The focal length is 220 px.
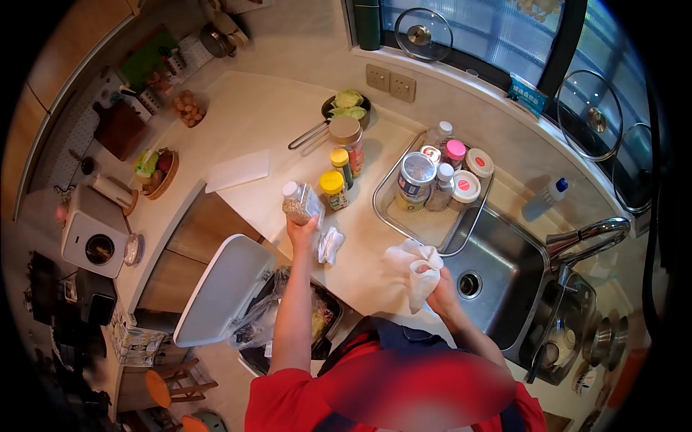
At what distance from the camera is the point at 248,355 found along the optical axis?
0.585 meters

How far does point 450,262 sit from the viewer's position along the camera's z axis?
0.726 meters

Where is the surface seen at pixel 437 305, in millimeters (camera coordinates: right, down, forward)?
(190, 170, 374)

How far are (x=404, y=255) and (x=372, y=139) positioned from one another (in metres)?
0.470

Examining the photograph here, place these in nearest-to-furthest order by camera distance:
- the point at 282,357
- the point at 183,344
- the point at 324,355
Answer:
the point at 282,357 → the point at 183,344 → the point at 324,355

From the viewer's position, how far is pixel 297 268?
491mm

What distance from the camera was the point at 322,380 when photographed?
22.1 cm

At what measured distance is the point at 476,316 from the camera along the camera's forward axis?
644 mm

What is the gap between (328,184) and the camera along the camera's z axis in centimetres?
54.3

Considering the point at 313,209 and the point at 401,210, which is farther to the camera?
the point at 401,210

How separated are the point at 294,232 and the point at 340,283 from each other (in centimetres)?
17.9

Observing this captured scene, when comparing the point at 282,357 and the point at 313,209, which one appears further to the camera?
the point at 313,209

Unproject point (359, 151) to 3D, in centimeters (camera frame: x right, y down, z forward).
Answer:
(5.8, -18.2, 59.0)

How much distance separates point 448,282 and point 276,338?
35.0 centimetres

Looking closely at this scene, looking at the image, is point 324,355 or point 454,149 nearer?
point 454,149

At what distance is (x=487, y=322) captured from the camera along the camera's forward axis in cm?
60.5

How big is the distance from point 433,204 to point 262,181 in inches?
21.45

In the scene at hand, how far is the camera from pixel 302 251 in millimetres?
510

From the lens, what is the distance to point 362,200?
63.8 cm

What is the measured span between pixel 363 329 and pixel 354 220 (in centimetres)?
29.9

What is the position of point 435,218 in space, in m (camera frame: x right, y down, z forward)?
(0.288, 0.005, 0.612)

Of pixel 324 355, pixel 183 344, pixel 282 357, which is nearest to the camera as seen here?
pixel 282 357

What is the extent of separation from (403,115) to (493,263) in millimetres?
658
